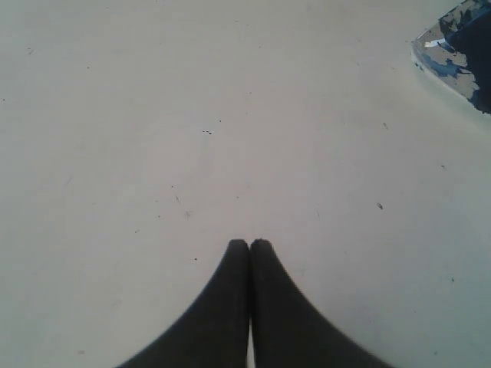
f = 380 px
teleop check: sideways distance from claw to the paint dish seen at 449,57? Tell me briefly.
Maybe 0.171 metres to the right.
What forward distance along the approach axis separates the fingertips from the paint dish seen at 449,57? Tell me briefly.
About 0.232 metres along the axis.
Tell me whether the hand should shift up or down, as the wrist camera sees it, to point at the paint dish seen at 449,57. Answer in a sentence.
It has to go up to point at the paint dish seen at 449,57.
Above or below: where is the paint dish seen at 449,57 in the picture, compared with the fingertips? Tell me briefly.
In the picture, the paint dish seen at 449,57 is above the fingertips.
